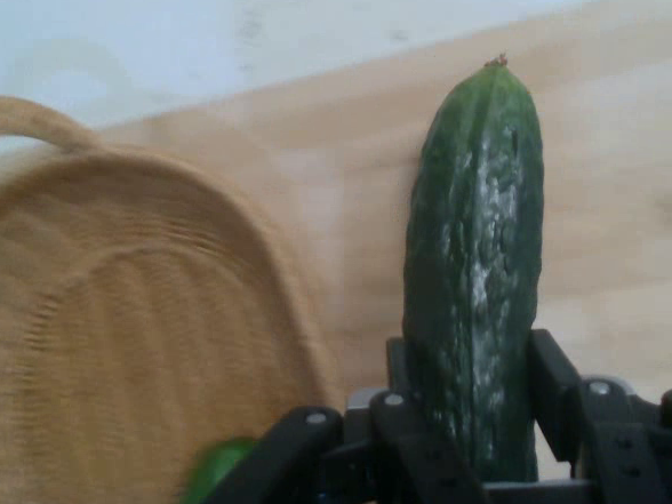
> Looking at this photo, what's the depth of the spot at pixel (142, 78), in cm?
Roughly 46cm.
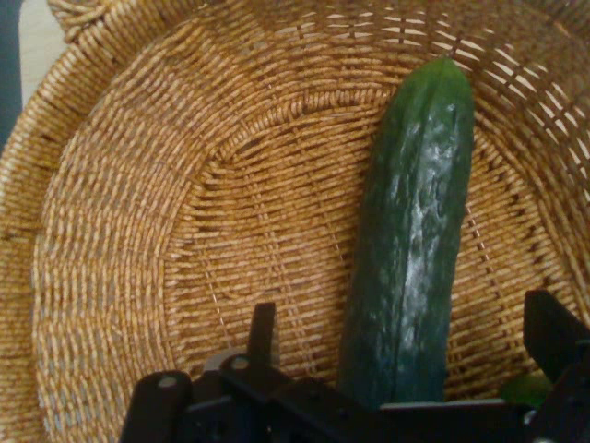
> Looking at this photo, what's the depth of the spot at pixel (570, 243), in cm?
Roughly 22cm.
